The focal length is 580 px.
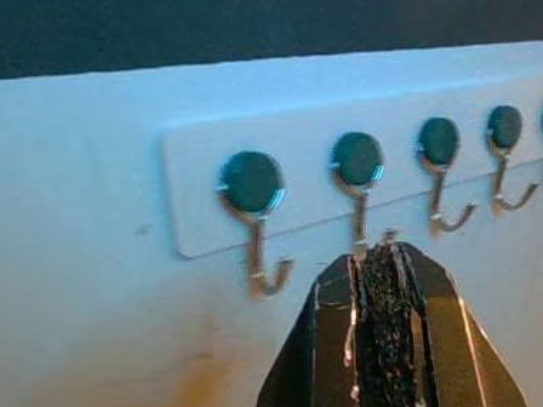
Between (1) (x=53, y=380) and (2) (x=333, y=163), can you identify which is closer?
(1) (x=53, y=380)

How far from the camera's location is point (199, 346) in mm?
148

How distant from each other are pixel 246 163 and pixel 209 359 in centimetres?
5.1

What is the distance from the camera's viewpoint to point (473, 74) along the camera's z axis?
8.01 inches

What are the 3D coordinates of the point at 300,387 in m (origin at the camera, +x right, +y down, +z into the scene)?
(0.004, 0.023, 0.073)

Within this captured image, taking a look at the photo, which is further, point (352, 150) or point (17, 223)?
point (352, 150)

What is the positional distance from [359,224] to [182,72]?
71 mm

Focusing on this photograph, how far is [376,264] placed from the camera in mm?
92

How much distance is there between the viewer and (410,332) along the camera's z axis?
3.07 inches

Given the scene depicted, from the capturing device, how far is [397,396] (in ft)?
0.234

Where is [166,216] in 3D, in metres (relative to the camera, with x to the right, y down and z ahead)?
(-0.025, 0.003, 0.141)

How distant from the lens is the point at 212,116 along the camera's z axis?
0.481 ft

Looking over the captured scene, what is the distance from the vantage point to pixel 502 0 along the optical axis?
0.209m

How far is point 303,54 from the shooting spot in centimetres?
16.2

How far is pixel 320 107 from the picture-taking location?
165mm

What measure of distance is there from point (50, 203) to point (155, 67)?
39 millimetres

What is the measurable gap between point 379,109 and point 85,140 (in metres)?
0.090

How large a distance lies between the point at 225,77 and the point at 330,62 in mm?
36

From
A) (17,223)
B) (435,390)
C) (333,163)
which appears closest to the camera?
(435,390)

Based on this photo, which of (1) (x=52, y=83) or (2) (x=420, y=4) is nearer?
(1) (x=52, y=83)

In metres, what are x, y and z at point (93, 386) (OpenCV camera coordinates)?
(-0.040, 0.042, 0.136)

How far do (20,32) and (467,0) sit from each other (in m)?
0.147

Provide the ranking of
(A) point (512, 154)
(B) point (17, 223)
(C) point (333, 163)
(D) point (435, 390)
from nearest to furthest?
(D) point (435, 390)
(B) point (17, 223)
(C) point (333, 163)
(A) point (512, 154)
